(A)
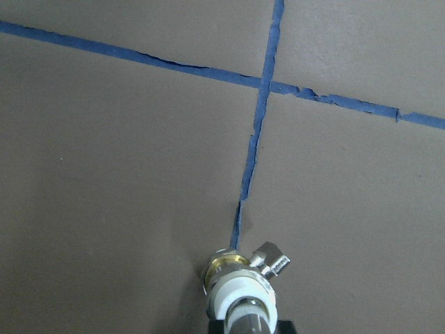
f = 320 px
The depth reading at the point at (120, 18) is 285 millimetres.
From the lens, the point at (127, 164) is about 273 millimetres away.
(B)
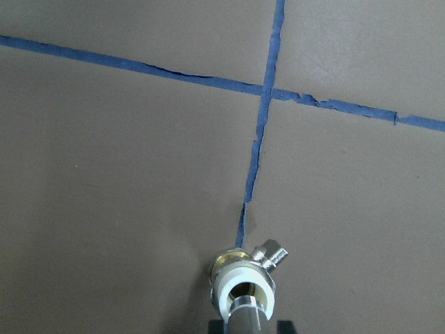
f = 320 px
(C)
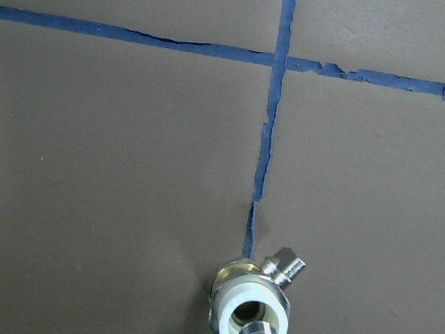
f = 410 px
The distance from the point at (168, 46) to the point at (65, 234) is 155 millimetres.
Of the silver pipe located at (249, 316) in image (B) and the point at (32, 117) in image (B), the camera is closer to the silver pipe located at (249, 316) in image (B).
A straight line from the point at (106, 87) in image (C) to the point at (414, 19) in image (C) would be 237 millimetres long.
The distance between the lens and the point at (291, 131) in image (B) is 301 millimetres.
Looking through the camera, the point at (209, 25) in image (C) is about 307 millimetres away.
